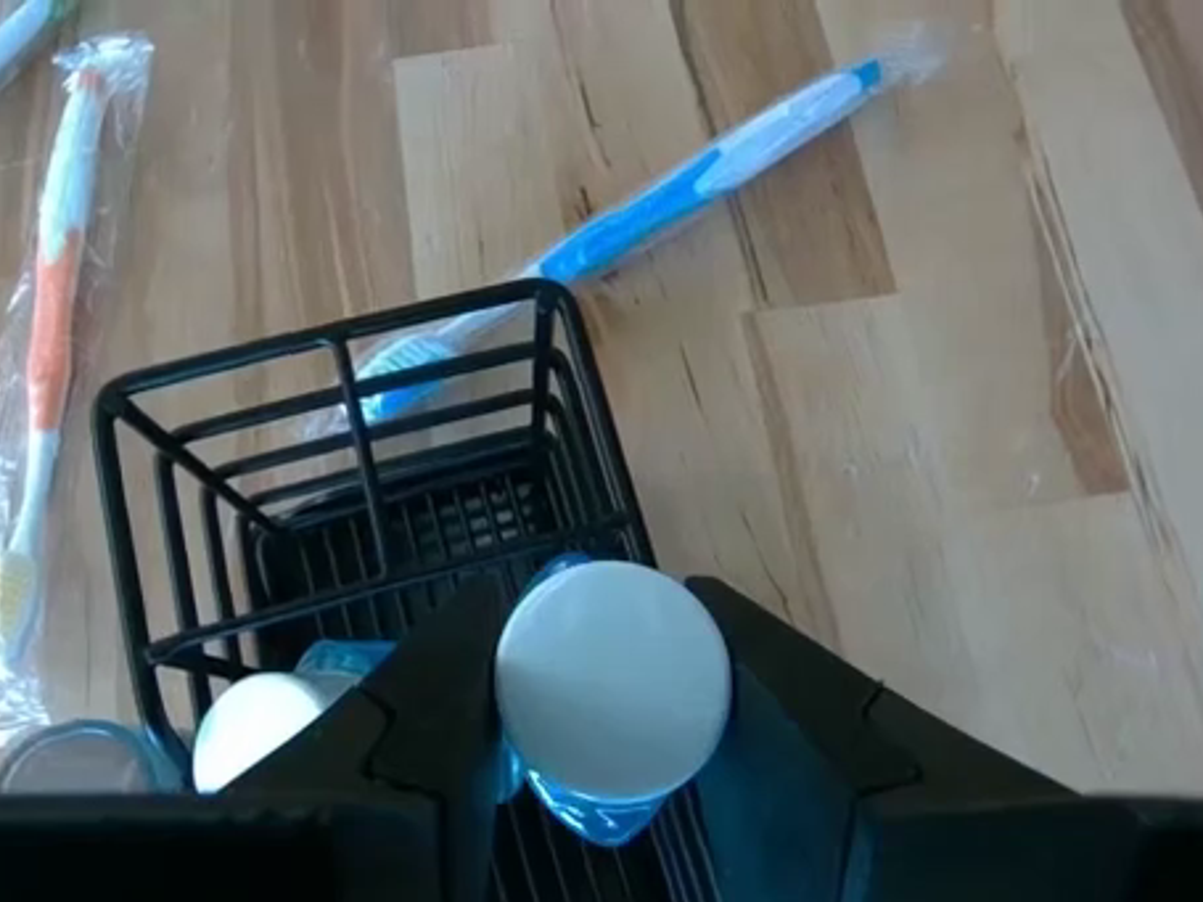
Let's figure out how wide the white cap seen at (612,649) is.
I'd estimate 2.2 cm.
Which of these is closer to the viewer: the white cap seen at (612,649) or the toothbrush seen at (1,572)?
Should be the white cap.
